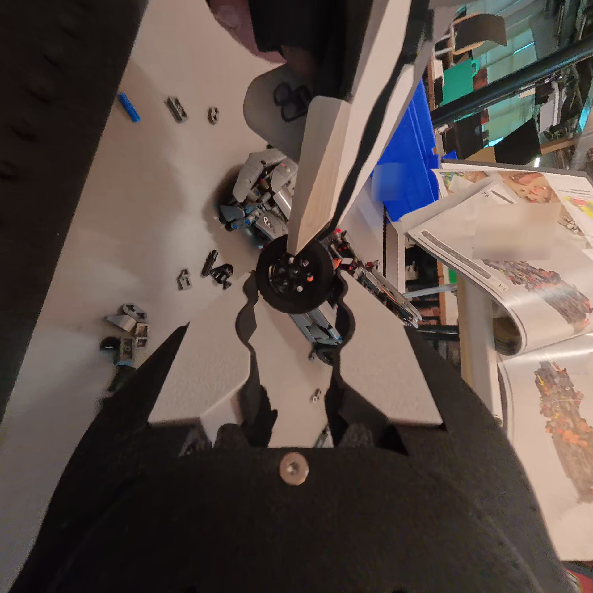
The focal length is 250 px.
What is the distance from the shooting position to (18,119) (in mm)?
111

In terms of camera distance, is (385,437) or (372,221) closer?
(385,437)

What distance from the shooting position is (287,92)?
0.106 meters

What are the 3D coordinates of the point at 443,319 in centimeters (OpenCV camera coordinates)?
(92.2, 14.4, 156.1)

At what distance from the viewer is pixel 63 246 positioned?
0.135 metres

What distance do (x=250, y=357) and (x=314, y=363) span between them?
0.819 ft

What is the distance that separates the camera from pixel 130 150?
0.166m

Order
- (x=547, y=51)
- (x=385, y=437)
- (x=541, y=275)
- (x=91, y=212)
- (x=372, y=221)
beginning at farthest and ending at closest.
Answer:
1. (x=547, y=51)
2. (x=372, y=221)
3. (x=541, y=275)
4. (x=91, y=212)
5. (x=385, y=437)

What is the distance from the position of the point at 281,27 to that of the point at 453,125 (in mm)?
3802

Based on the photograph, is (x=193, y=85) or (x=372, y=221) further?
(x=372, y=221)

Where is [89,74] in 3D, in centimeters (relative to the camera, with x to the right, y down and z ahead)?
(-11.2, -12.0, 13.5)

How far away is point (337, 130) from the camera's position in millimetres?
90

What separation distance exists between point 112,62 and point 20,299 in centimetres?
14.5

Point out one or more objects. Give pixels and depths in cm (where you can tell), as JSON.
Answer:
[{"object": "open instruction booklet", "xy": [529, 256]}, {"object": "spoked hub", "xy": [290, 276], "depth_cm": 13.3}]

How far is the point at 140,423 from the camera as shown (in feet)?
0.199

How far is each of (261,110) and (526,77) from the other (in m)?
1.102

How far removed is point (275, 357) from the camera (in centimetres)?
26.1

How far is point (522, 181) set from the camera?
38.4 cm
